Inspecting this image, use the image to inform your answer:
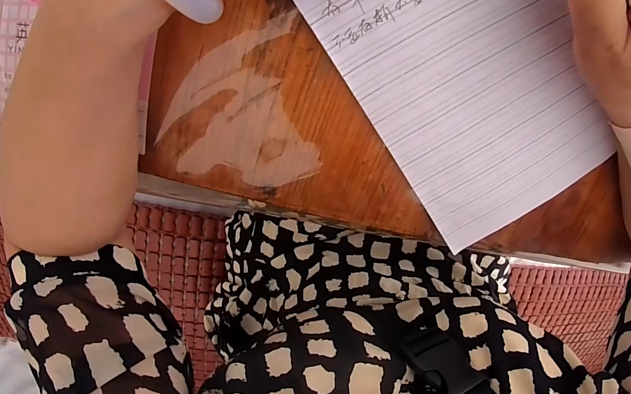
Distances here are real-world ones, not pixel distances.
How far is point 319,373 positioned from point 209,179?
0.12m

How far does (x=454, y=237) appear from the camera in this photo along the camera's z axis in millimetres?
221

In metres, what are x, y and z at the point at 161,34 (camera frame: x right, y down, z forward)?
(-0.082, -0.081, 0.162)

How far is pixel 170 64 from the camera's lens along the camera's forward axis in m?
0.17

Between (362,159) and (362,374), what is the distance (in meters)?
0.12

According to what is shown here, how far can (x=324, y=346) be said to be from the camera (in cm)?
20.1

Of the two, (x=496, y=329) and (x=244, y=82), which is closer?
(x=244, y=82)

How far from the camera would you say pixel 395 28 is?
0.16 meters

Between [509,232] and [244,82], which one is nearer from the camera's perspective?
[244,82]

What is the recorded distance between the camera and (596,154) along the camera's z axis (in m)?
0.19

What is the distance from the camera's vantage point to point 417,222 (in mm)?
218

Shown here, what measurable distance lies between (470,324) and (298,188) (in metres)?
0.15

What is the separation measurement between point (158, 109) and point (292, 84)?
7.6cm

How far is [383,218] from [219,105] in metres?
0.12

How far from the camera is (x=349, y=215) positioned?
216mm

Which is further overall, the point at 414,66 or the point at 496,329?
the point at 496,329

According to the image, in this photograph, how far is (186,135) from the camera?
0.630 feet

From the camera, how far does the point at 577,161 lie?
19.0 cm

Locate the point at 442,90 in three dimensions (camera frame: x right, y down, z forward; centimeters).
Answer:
(6.4, -5.5, 17.1)

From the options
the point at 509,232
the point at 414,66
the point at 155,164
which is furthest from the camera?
the point at 509,232

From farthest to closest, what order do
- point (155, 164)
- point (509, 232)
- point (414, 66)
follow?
point (509, 232)
point (155, 164)
point (414, 66)

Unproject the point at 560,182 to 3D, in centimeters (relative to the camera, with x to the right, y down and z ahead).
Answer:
(15.9, -0.8, 20.0)

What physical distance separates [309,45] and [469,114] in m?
0.09
